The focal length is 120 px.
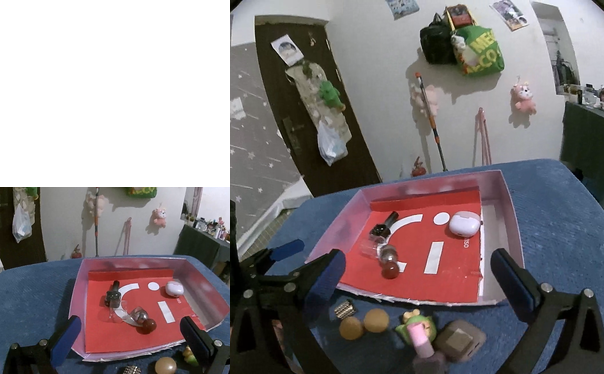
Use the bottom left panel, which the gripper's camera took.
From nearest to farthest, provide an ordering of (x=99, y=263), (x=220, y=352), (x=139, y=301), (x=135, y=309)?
(x=220, y=352)
(x=135, y=309)
(x=139, y=301)
(x=99, y=263)

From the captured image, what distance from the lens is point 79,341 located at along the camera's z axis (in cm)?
17.5

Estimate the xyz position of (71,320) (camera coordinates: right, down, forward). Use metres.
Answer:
(-0.039, 0.034, 0.097)

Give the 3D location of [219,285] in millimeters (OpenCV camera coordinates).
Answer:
(404, 19, 338)

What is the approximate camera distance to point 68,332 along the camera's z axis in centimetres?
8.5

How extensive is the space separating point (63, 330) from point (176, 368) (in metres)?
0.199

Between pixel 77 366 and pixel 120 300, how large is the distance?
0.535 ft

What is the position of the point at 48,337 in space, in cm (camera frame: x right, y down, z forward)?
(-13.5, 11.1, 19.5)

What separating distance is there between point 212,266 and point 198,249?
293 mm

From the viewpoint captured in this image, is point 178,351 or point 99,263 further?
point 99,263

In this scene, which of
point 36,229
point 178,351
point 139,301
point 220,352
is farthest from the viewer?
point 36,229

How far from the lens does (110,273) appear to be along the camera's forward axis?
326 millimetres

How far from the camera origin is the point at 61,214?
1.132m

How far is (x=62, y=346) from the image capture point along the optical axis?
0.072 metres

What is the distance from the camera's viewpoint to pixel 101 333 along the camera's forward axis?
0.211m

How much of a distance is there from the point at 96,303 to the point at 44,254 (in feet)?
4.768

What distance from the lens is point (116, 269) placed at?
32.8cm

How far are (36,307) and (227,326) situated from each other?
504 mm

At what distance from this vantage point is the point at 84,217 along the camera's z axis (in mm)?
1200

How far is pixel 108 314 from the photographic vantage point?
0.819 feet

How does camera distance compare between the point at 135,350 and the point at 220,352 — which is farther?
the point at 135,350

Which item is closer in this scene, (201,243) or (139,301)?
(139,301)

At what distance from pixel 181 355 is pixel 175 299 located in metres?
0.153
